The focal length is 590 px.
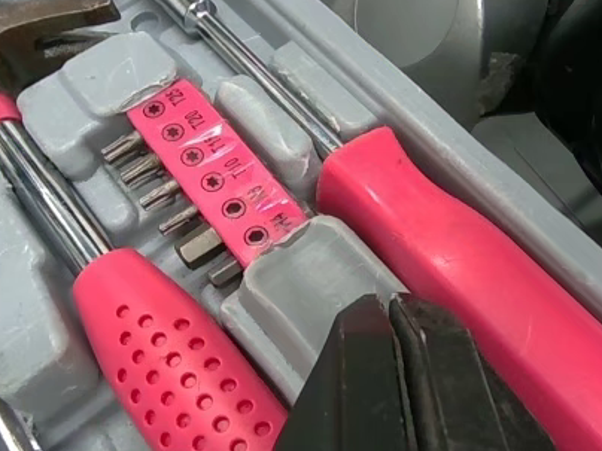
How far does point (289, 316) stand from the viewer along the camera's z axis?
10.6cm

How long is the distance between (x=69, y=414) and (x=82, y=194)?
0.046 m

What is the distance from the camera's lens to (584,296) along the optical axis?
0.104 metres

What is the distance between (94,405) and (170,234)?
0.037 metres

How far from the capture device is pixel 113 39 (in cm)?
14.3

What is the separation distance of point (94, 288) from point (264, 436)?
0.043 metres

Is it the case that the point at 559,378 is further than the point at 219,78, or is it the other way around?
the point at 219,78

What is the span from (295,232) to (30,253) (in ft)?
0.172

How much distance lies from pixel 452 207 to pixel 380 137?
2.2 centimetres

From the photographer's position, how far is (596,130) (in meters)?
0.217

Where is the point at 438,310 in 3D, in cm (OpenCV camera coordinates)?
(2.0, 1.3, 8.5)

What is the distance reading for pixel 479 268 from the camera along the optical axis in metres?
0.103

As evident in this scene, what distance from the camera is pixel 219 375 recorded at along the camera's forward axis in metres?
0.103

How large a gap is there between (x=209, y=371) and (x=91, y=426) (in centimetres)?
2.7

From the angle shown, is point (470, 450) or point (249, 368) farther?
point (249, 368)

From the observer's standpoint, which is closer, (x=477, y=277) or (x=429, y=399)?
(x=429, y=399)

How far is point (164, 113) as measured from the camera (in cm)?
13.1

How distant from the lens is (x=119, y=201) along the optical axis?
0.419 feet

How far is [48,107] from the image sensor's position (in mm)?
137

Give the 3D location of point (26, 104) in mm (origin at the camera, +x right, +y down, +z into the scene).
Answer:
(-62, -27, 137)

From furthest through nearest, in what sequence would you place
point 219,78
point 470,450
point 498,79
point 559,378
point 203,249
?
point 498,79 > point 219,78 > point 203,249 > point 559,378 > point 470,450

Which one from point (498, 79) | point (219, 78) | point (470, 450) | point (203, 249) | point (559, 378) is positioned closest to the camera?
point (470, 450)

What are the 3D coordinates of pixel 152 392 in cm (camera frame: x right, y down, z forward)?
(-2.6, 2.9, 10.2)
